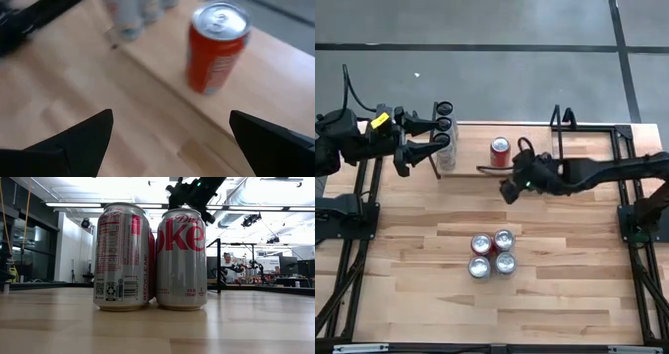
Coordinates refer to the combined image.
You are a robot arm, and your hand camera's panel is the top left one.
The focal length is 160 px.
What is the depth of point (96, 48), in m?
0.374
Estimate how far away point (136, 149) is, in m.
0.272
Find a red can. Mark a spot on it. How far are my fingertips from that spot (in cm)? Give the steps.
Where the fingertips would meet: pixel (176, 115), depth ≈ 10.9 cm
Red can: pixel (216, 49), depth ≈ 15.9 cm
Forward = object depth - fingertip depth = 15.9 - 10.9 = 5.0 cm
Right of the fingertips ≈ 4.5 cm
Down from the fingertips ≈ -5.7 cm
Distance = sqrt(forward^2 + right^2 + down^2) = sqrt(5.0^2 + 4.5^2 + (-5.7)^2) = 8.8 cm
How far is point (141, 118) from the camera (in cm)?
29.4
